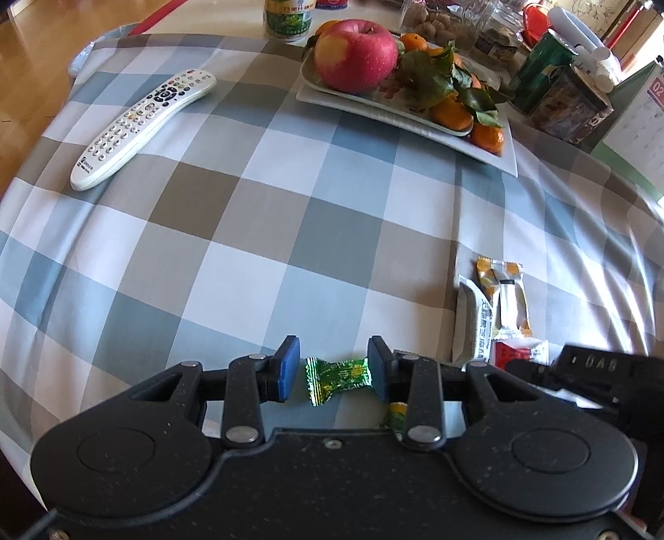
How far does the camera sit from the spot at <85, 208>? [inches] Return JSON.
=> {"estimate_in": 8.4}
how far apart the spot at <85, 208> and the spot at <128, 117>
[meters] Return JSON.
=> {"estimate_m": 0.097}
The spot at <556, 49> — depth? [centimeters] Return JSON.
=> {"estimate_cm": 24.4}
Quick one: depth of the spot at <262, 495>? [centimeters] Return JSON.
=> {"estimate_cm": 4.3}
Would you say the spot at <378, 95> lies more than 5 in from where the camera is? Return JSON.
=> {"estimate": true}
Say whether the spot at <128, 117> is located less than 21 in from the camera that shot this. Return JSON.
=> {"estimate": true}
